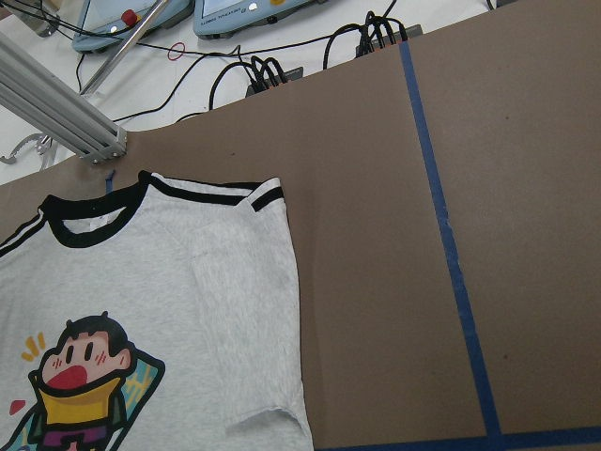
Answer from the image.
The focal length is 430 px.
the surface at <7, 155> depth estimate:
899 millimeters.
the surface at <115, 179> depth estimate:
574 millimeters.
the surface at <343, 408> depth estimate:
358 millimeters.
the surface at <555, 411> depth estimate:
304 millimeters.
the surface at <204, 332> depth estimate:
432 millimeters.
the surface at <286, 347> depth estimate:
380 millimeters.
